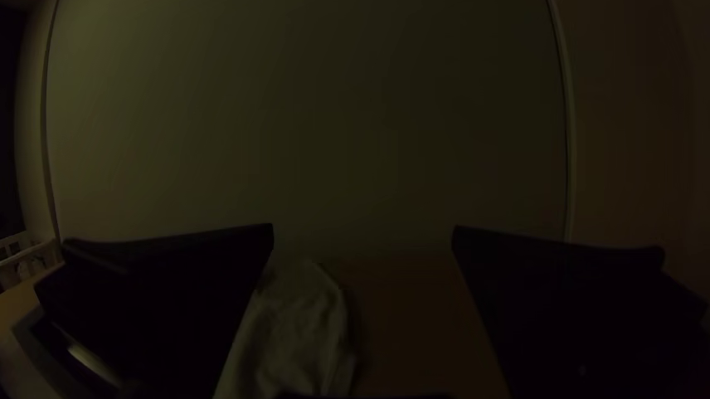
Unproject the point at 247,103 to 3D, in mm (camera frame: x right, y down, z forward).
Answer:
(-236, -203, 564)

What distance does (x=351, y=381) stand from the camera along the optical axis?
276mm

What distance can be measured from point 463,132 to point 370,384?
1.667ft

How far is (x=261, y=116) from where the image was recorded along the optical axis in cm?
57.0

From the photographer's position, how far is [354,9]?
515 millimetres

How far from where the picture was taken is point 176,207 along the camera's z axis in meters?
0.623

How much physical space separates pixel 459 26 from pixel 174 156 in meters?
0.738

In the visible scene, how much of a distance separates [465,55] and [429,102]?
0.468 ft

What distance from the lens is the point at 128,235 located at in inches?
25.67

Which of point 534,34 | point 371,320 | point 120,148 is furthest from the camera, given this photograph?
point 120,148

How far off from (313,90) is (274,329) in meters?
0.457

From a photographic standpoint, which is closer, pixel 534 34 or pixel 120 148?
pixel 534 34

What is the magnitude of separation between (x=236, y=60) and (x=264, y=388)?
0.615 m

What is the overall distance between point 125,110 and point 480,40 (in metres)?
0.936

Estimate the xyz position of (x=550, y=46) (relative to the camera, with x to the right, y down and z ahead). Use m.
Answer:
(0.496, -0.369, 0.515)

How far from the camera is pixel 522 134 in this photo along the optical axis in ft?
1.858

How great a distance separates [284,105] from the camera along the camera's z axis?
0.564m

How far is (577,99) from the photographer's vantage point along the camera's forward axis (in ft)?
1.739

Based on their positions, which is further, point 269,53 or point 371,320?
point 269,53

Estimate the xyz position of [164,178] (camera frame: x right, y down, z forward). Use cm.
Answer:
(-48.4, -3.6, 60.8)

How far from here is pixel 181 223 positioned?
63.2 centimetres

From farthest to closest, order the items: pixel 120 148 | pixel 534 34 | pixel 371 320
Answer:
pixel 120 148, pixel 534 34, pixel 371 320

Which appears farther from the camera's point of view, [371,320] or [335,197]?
[335,197]
